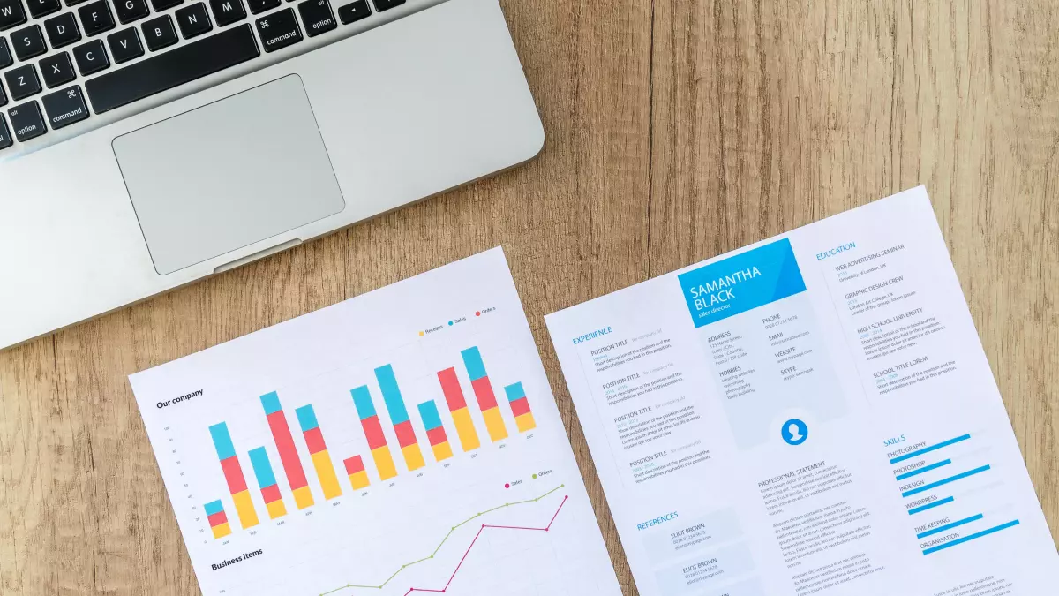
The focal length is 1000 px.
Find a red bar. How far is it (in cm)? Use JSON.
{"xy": [287, 449], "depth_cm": 54.6}
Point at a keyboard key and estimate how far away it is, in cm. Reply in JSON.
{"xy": [171, 68], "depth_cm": 50.8}
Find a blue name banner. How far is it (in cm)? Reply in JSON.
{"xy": [741, 282], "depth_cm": 53.8}
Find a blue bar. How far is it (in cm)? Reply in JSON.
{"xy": [971, 537], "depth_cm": 53.1}
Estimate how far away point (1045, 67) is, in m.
0.538
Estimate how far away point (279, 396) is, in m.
0.545
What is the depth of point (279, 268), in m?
0.546
